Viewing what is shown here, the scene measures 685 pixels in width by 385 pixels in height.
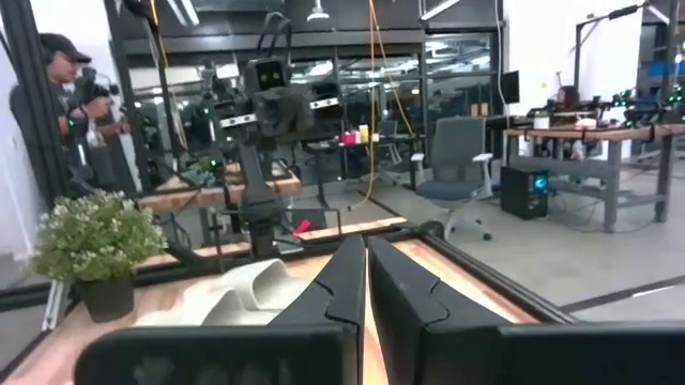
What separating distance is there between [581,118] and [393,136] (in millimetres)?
2307

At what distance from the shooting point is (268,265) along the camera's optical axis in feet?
1.639

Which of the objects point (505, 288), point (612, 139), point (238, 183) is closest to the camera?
point (505, 288)

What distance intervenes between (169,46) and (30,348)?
205.77 inches

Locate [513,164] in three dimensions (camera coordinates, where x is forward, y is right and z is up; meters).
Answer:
(3.796, 1.867, 0.282)

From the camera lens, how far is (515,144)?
4.005 m

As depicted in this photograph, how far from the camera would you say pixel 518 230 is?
10.840 ft

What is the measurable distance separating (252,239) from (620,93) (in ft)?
12.951

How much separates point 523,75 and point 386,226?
4.174m

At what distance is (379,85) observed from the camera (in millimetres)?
5122

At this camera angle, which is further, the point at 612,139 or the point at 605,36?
the point at 605,36

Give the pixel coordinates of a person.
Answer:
(54, 86)

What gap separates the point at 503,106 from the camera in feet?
13.980

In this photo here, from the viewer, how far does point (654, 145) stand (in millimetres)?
3170

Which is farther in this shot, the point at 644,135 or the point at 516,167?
the point at 516,167

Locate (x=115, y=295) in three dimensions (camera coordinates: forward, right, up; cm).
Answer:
(58.3, -38.2, -17.8)

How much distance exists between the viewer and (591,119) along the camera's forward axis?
3486 mm

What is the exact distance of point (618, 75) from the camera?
12.191 feet
